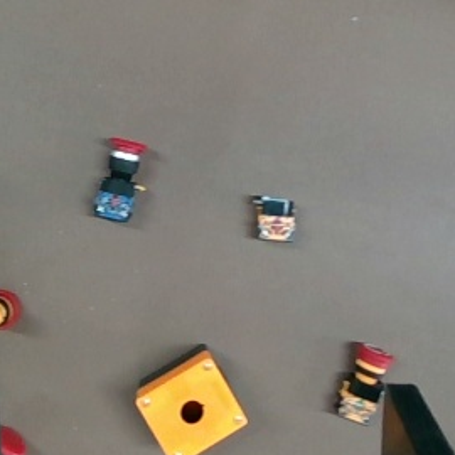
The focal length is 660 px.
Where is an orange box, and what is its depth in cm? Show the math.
Location: (191, 410)
Edge pixels: (165, 366), (211, 445)
Apparent size = sqrt((211 - 165)**2 + (445 - 366)**2) = 91 px
True size ~ 8.2 cm
Depth = focal length * true size / apparent size = 660 * 8.2 / 91 = 59.5 cm
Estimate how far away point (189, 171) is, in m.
0.662
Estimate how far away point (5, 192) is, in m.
0.638
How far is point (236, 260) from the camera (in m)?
0.667
